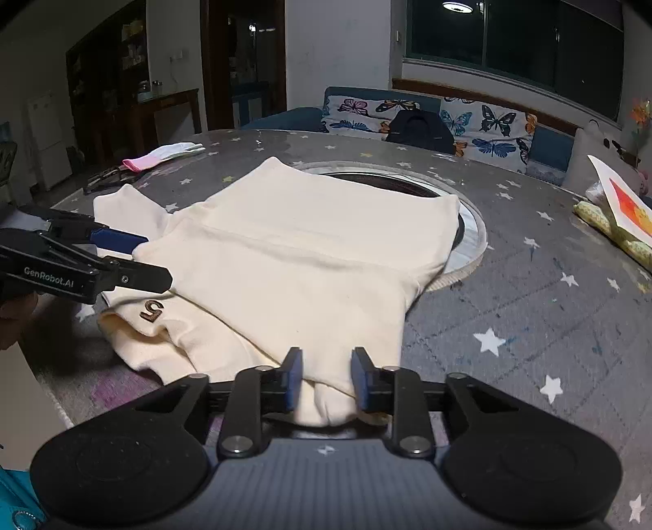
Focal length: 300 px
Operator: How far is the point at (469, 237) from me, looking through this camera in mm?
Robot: 296 mm
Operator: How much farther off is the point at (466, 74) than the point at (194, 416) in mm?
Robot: 1505 mm
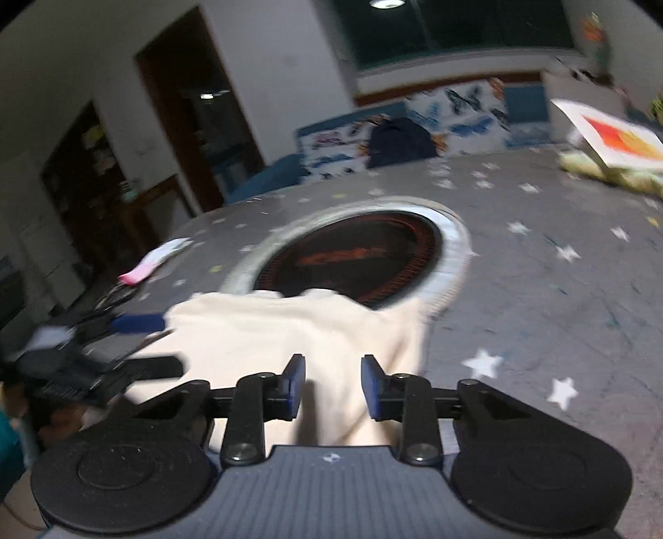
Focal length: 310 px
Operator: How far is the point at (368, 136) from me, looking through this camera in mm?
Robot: 1631 mm
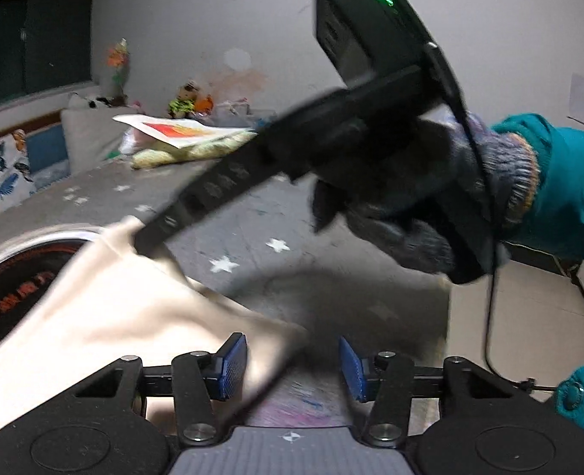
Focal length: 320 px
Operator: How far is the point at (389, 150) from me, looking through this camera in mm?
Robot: 135 mm
